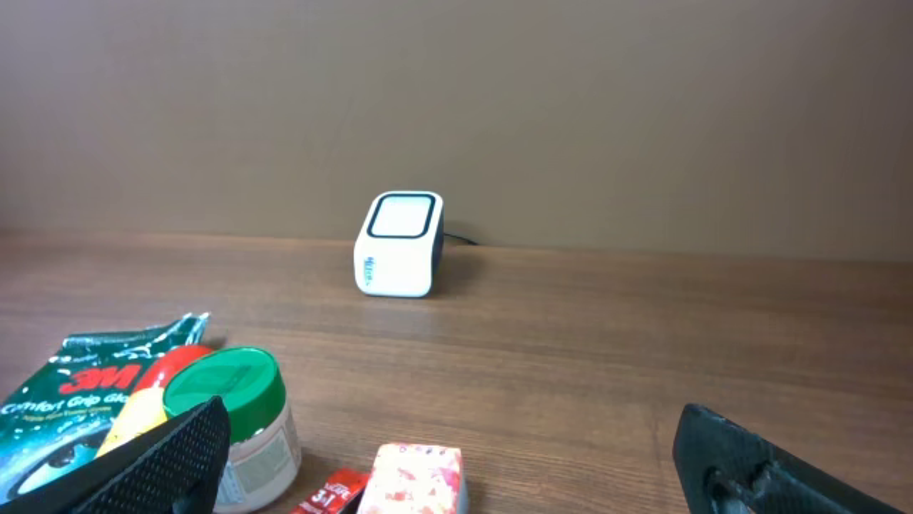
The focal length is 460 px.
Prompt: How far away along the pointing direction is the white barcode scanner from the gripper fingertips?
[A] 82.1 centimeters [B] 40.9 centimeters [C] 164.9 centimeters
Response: B

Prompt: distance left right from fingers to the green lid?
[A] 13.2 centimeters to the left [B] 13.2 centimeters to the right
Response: A

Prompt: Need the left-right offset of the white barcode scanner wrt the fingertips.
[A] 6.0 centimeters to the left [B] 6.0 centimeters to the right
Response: A

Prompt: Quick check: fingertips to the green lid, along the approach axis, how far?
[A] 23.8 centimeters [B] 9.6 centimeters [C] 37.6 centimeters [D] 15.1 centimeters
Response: D

